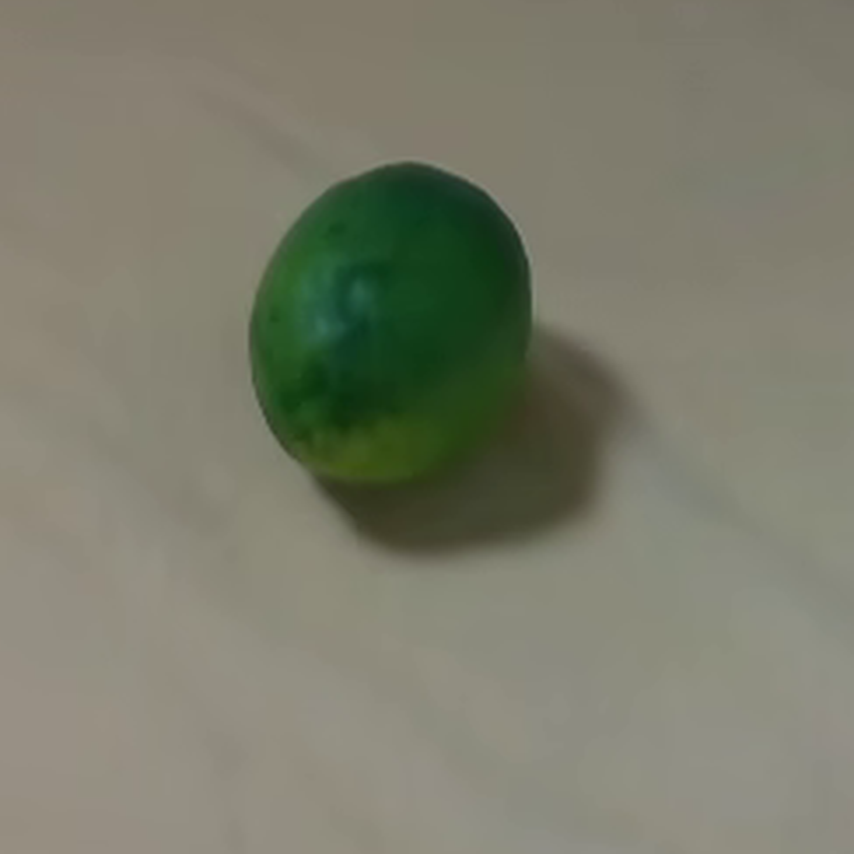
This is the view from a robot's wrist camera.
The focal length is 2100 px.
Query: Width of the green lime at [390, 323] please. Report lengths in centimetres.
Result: 6 cm
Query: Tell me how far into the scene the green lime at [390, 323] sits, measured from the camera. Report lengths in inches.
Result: 18 in
